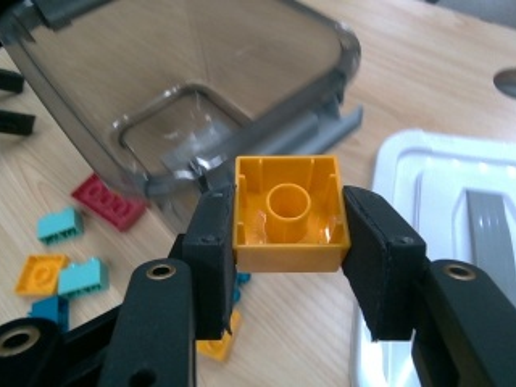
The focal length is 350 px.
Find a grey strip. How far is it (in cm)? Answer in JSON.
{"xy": [491, 233], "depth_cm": 25.2}
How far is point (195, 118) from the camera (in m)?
0.360
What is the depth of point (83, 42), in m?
0.307
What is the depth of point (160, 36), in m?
0.347
